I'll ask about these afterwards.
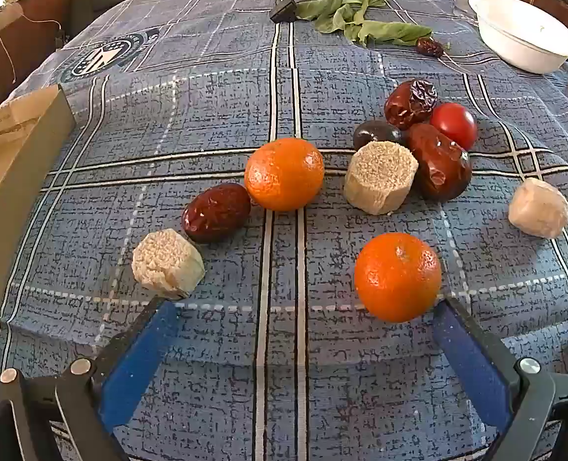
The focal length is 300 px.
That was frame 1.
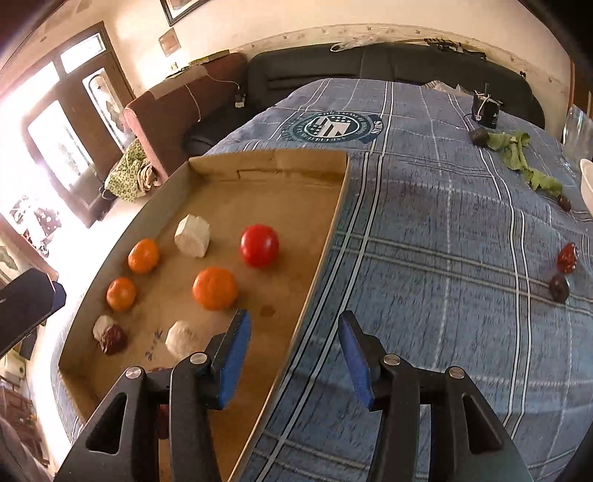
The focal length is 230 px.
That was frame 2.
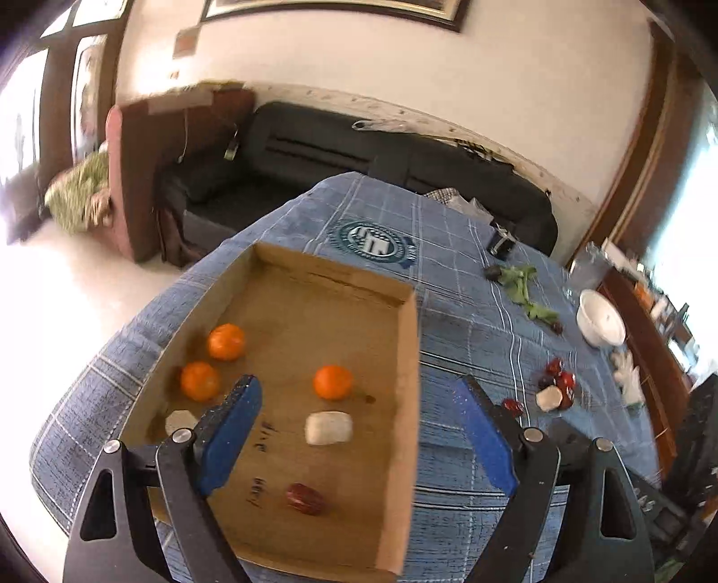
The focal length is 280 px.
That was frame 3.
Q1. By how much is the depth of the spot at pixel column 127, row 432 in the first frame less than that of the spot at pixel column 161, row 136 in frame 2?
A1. 38.4 inches

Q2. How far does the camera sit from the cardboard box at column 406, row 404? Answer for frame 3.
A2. 8.9 inches

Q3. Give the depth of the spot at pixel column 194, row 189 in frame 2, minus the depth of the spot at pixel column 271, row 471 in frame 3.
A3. 3.6 inches

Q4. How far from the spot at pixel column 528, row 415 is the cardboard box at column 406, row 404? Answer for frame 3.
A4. 7.0 inches

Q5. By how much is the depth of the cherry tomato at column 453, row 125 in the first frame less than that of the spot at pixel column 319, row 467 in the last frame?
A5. 1.7 inches

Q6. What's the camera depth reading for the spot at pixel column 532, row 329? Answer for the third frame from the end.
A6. 3.8 inches

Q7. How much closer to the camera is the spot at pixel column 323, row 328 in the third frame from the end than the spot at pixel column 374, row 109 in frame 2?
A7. 8.3 inches

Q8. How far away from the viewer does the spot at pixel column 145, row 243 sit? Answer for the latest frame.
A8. 46.2 inches

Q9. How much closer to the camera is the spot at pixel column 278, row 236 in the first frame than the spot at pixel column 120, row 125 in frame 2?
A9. 74.9 inches

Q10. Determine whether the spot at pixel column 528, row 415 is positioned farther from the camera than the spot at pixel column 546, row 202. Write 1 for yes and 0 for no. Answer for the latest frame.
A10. 0

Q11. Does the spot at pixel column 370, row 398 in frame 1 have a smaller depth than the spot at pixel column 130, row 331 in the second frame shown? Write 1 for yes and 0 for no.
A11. 1

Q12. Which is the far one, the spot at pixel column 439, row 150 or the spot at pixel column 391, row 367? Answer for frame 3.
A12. the spot at pixel column 439, row 150

